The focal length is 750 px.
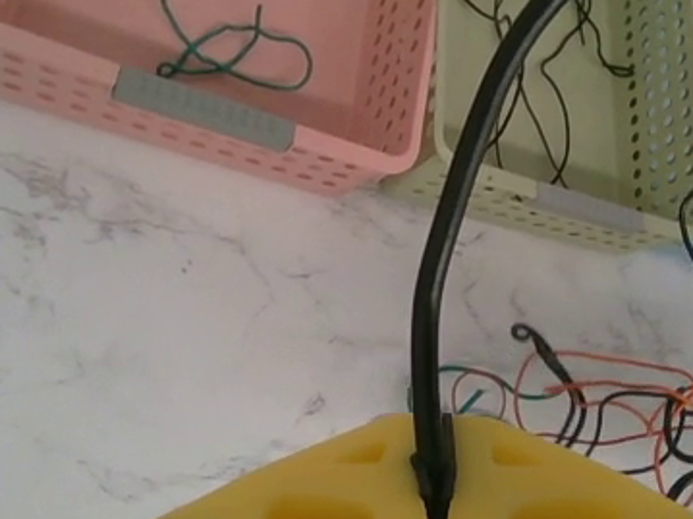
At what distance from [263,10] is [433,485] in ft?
1.39

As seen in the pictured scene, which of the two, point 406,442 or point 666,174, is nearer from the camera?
point 406,442

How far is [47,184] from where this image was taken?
0.39m

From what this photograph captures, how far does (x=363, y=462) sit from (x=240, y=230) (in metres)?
0.35

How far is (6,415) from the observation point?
354 millimetres

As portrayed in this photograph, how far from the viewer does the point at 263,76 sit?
1.462 ft

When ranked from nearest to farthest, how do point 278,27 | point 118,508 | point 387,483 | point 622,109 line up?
point 387,483
point 118,508
point 278,27
point 622,109

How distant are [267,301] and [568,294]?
21.0 cm

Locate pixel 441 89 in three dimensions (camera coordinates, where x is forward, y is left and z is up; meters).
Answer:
(0.393, -0.050, 0.090)

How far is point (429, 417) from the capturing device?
8.0cm

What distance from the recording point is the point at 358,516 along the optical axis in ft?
0.24

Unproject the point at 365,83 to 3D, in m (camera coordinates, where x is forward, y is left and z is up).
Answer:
(0.458, -0.012, 0.108)

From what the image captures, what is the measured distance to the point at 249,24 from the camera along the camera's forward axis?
451 mm

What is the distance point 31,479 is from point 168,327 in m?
0.09

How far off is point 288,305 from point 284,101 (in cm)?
12.2

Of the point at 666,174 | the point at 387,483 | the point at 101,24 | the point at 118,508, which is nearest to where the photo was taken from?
the point at 387,483

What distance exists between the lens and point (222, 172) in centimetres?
42.4

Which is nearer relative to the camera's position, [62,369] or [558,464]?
[558,464]

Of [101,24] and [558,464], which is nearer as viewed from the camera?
[558,464]

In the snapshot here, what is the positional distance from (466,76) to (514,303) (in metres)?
0.16

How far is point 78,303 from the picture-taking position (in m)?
0.38

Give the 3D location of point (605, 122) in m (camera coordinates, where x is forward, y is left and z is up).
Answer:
(0.550, -0.196, 0.104)

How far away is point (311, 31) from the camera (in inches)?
18.39
